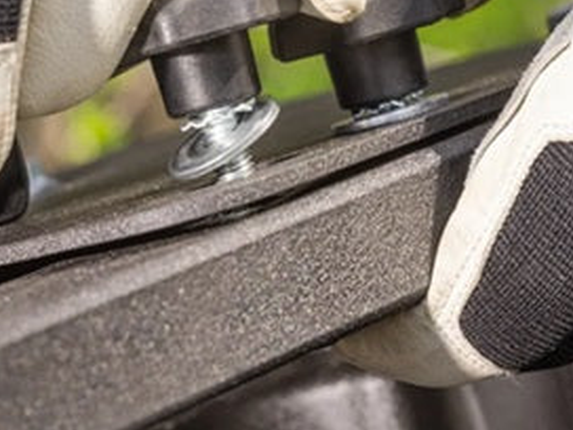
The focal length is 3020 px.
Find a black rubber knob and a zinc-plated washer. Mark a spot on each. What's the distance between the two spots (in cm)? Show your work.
Black rubber knob: at (376, 36), depth ~ 55.3 cm
Zinc-plated washer: at (222, 140), depth ~ 53.6 cm
Gap in the image plane ~ 3.4 cm
Depth gap = 55.3 - 53.6 = 1.7 cm
Distance = sqrt(gap in the image plane**2 + depth gap**2) = sqrt(3.4**2 + 1.7**2) = 3.8 cm
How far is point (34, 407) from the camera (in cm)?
40.4
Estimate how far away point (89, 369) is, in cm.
41.2
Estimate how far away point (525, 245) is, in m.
0.493
